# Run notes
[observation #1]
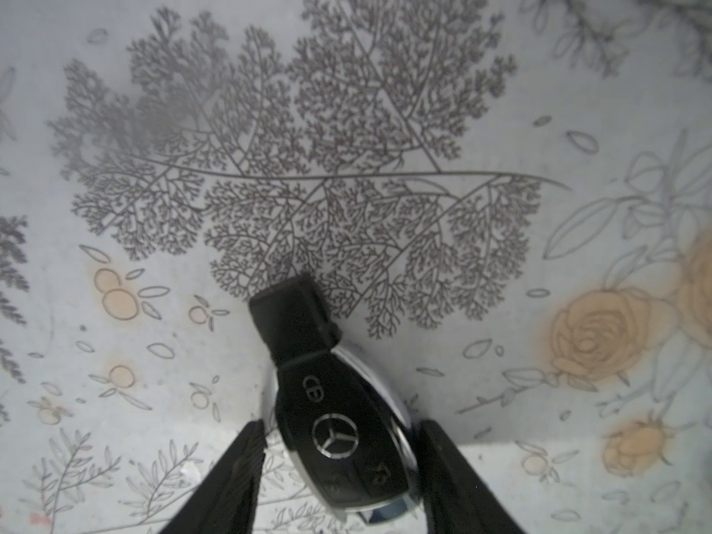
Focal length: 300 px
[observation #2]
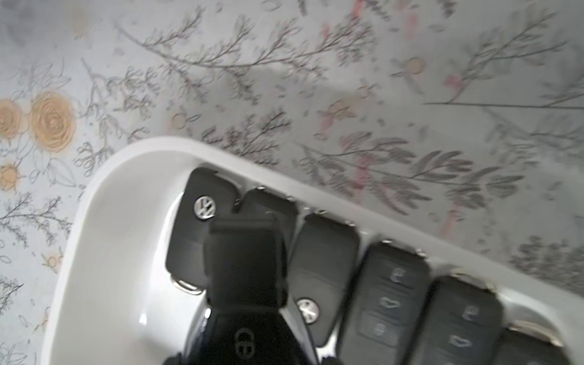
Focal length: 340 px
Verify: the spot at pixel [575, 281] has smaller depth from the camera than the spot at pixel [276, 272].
Nope.

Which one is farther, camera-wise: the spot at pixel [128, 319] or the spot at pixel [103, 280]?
The spot at pixel [128, 319].

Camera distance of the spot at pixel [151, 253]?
~20.3 cm.

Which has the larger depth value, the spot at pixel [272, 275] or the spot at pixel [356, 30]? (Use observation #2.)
The spot at pixel [356, 30].

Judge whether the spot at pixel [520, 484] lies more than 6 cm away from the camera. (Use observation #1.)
Yep.

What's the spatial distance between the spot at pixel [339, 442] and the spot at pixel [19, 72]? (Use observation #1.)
~12.6 cm.

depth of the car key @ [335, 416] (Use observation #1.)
~8.4 cm.

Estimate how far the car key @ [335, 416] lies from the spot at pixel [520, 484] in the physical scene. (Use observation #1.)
~6.8 cm.

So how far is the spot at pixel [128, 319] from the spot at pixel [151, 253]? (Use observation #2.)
~4.2 cm.

